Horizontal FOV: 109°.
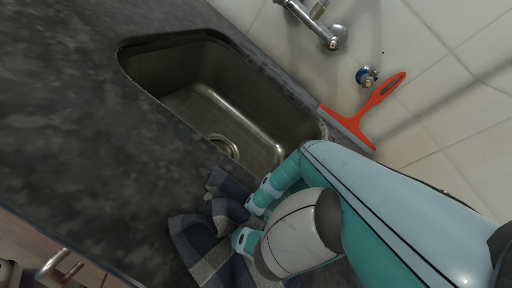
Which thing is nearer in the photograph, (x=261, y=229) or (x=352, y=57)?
(x=261, y=229)

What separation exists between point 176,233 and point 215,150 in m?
0.112

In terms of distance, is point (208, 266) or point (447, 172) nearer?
point (208, 266)

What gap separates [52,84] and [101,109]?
0.044m

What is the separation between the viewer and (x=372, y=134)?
0.623m

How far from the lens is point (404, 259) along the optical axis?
0.050m

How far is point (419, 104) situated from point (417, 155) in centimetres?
17.0

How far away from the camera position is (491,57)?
1.430ft

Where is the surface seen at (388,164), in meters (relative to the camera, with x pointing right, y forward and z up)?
(0.376, 0.524, -0.058)

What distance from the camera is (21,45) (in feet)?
0.593

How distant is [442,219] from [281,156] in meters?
0.554

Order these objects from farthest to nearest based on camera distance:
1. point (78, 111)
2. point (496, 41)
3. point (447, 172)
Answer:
point (496, 41) → point (447, 172) → point (78, 111)

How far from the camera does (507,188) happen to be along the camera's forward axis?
296 mm

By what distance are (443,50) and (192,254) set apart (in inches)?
26.72

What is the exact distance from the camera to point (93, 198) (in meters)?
0.145

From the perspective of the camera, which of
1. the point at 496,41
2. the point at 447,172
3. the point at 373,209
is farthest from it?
the point at 496,41

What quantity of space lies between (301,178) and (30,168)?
211mm

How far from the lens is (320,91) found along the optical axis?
599mm

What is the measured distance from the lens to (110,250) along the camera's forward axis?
0.439 feet

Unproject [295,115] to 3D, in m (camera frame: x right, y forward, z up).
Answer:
(0.119, 0.555, 0.086)

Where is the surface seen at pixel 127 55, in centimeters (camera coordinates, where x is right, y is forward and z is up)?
(-19.6, 28.1, 13.5)

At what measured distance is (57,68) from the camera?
0.188m

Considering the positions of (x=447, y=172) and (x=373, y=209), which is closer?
(x=373, y=209)
